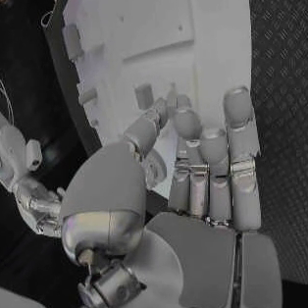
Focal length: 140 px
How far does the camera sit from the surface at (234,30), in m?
Approximately 0.08 m
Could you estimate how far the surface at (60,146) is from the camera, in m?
Approximately 1.09 m
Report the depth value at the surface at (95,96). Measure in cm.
Approximately 24 cm
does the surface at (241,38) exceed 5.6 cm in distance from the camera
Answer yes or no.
Yes
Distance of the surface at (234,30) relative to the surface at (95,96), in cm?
Approximately 25 cm
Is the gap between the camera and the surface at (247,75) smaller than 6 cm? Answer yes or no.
No
